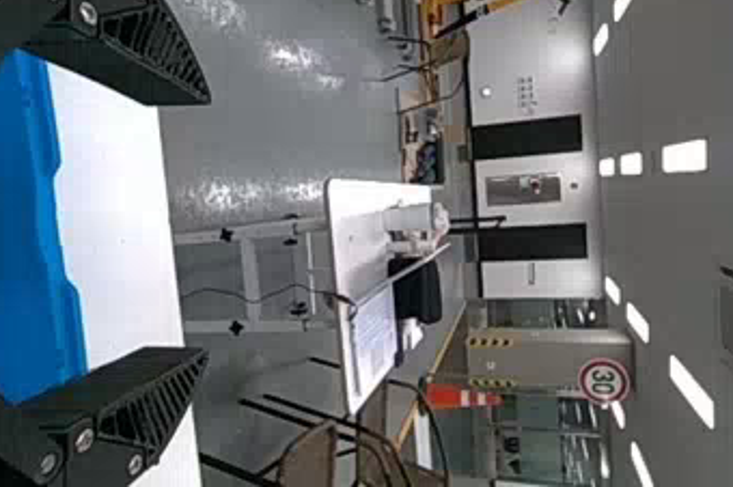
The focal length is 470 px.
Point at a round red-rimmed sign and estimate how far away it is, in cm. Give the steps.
Pixel: (604, 380)
Opposite edges: (581, 381), (630, 381)
Apparent size = 630 - 581 = 49 px
True size: about 45.7 cm
Depth = focal length * true size / apparent size = 470 * 45.7 / 49 = 438.3 cm
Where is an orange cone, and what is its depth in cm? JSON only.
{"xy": [449, 397], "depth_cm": 473.2}
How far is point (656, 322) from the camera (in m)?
5.833
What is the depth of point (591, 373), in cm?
449.3
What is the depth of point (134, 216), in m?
0.480
